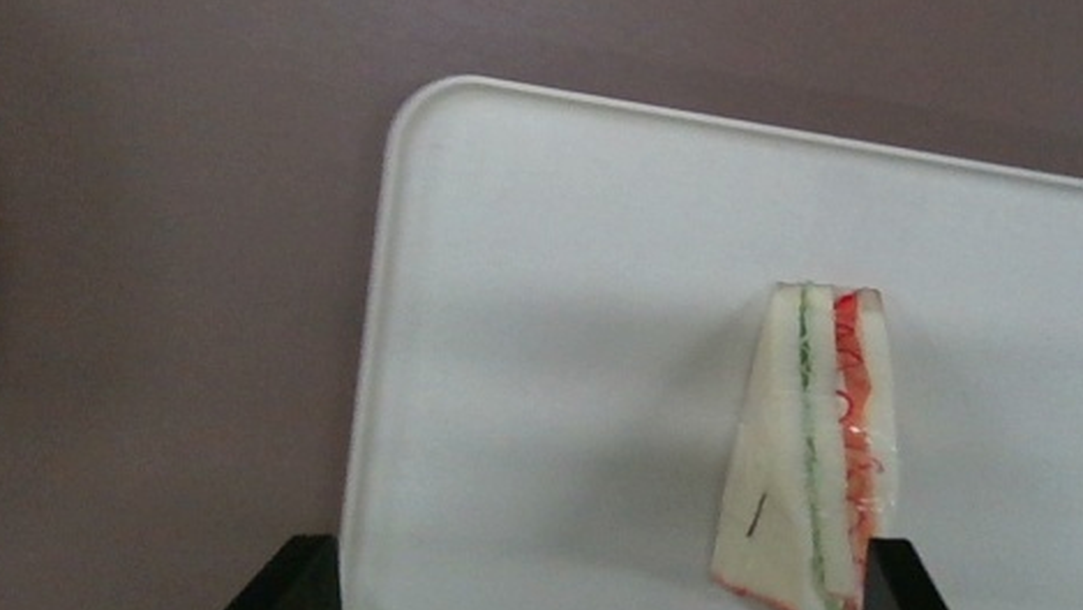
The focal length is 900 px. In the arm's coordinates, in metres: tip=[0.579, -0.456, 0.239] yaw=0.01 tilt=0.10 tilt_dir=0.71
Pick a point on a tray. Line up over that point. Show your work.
Tray: at (580, 259)
Where the gripper would land: (606, 325)
Offset right in the image ≈ -0.011 m
Offset up in the image ≈ 0.029 m
Image right, in the arm's axes = (cos(yaw), sin(yaw)) = (cos(0.01), sin(0.01)) = (1.000, 0.010)
Image up, in the arm's axes = (-sin(yaw), cos(yaw)) = (-0.010, 1.000)
Move = offset right × image right + offset up × image up = -0.011 × (1.000, 0.010) + 0.029 × (-0.010, 1.000) = (-0.011, 0.029) m
Target = tip + move = (0.579, -0.456) + (-0.011, 0.029) = (0.568, -0.427) m
Length of the move = √((-0.011)² + 0.029²) = 0.031 m
Lined up before the move (within 0.02 m)? 0.031 ≥ 0.02, so no
